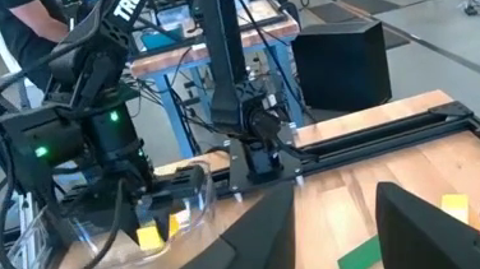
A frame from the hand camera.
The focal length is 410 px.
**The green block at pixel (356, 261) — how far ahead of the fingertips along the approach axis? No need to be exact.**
31 centimeters

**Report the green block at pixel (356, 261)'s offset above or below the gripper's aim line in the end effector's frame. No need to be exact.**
26 centimeters down

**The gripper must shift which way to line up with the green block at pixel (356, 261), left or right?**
right

